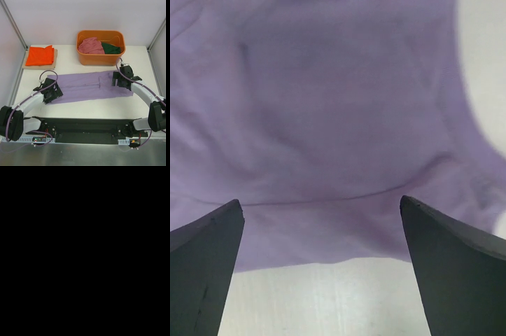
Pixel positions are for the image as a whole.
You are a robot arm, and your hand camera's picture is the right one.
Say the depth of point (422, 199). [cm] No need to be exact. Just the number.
22

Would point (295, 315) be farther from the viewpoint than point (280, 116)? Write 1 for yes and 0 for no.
1

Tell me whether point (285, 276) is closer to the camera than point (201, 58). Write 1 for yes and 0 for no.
0

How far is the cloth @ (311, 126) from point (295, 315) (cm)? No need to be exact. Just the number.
17

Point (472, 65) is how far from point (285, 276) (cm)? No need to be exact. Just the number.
22

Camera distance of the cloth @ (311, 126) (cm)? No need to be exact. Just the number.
21

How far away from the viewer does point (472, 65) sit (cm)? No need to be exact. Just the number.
19

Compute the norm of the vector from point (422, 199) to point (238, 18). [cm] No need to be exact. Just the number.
19

